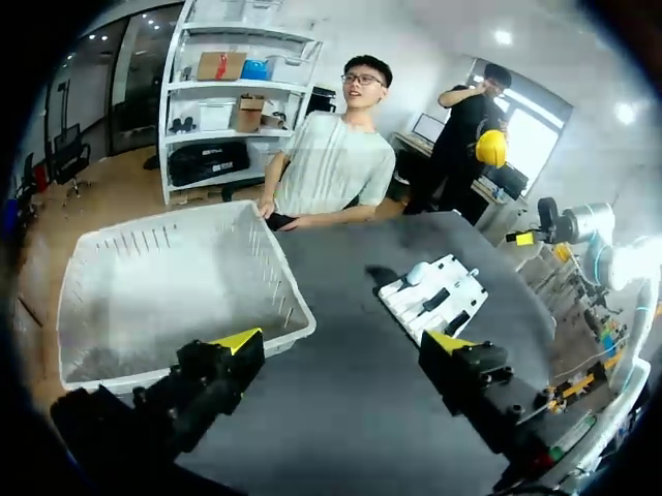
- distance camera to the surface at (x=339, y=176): 678 mm
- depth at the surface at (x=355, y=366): 266 mm
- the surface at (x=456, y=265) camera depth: 515 mm
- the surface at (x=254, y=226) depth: 317 mm
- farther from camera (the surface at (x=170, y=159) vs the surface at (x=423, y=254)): the surface at (x=170, y=159)
